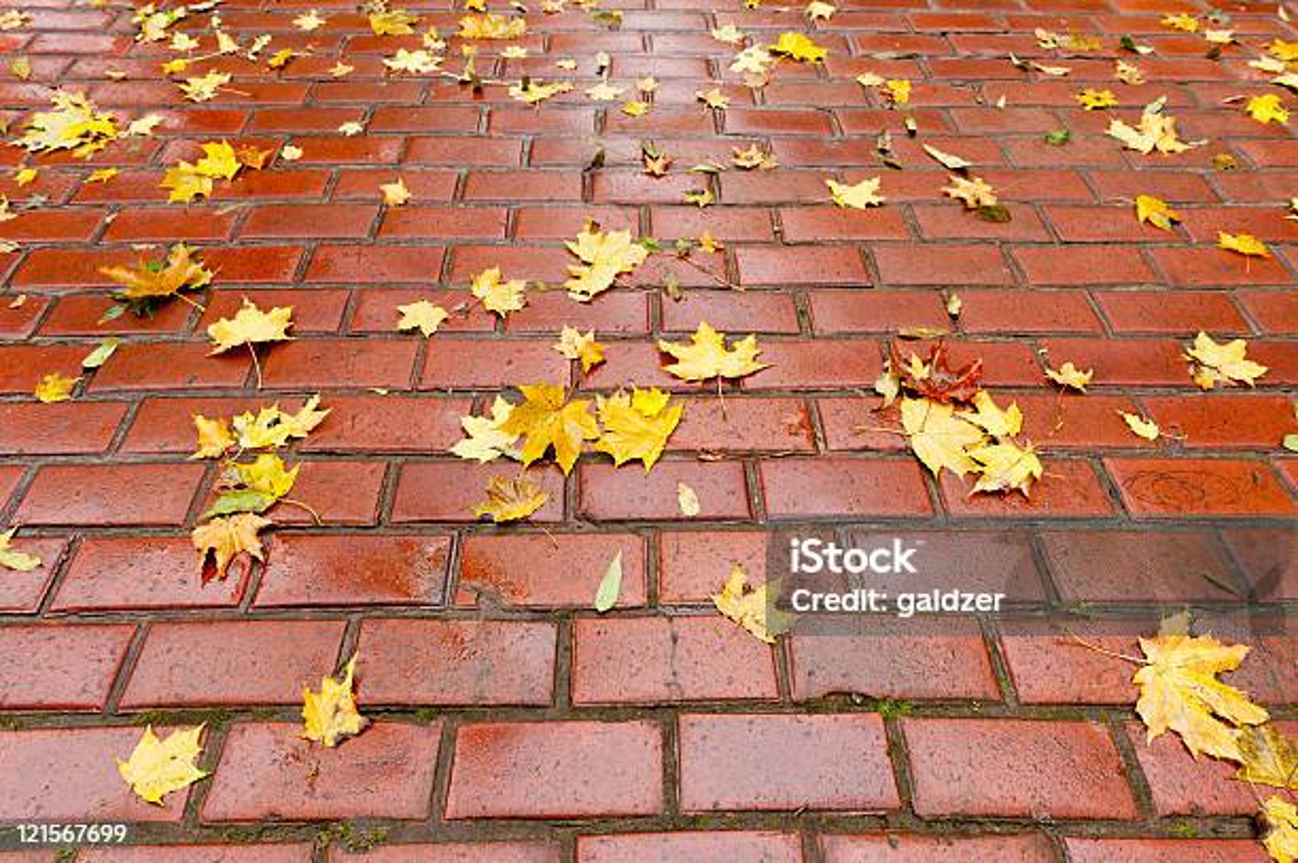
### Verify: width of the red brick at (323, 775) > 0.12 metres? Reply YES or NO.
NO.

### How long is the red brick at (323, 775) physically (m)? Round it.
0.19 metres.

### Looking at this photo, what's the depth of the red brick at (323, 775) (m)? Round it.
0.88 metres.

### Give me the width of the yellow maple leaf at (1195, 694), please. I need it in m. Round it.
0.12 metres.

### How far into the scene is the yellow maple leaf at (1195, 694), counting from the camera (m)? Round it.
0.94 metres.

